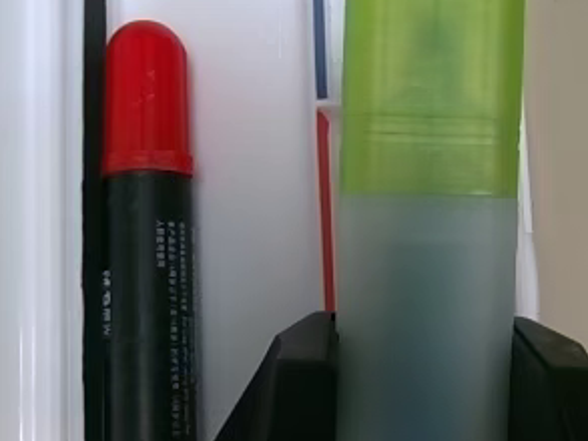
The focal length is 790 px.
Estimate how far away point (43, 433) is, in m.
0.148
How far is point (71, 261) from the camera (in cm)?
15.3
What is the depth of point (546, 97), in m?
0.157
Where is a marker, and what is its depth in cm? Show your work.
Position in the image: (147, 91)
Edge pixels: (110, 344), (194, 342)
Span in pixels = √((194 − 110)² + (344 − 342)²) = 84 px
True span ≈ 1.6 cm
Distance = focal length × true span / span in pixels = 790 × 1.6 / 84 = 15.0 cm
